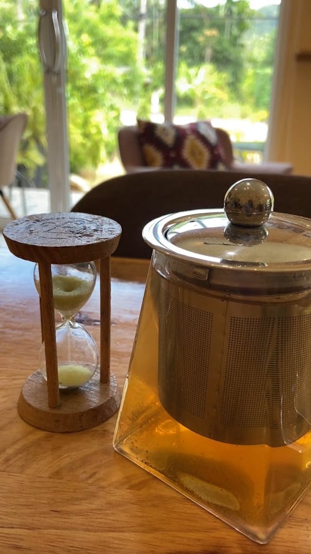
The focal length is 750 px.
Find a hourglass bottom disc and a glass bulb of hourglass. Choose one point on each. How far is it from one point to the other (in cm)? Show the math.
Hourglass bottom disc: pixel (70, 405), depth ≈ 37.8 cm
Glass bulb of hourglass: pixel (68, 329), depth ≈ 39.8 cm
Offset across the image ≈ 3.7 cm
Depth offset = 39.8 - 37.8 = 2.0 cm
Straight-line distance = sqrt(offset across the image^2 + depth offset^2) = sqrt(3.7^2 + 2.0^2) = 4.2 cm
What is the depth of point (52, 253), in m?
0.34
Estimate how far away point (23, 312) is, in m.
0.49
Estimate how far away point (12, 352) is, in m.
0.44
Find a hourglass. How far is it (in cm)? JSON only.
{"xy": [68, 339], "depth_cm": 39.8}
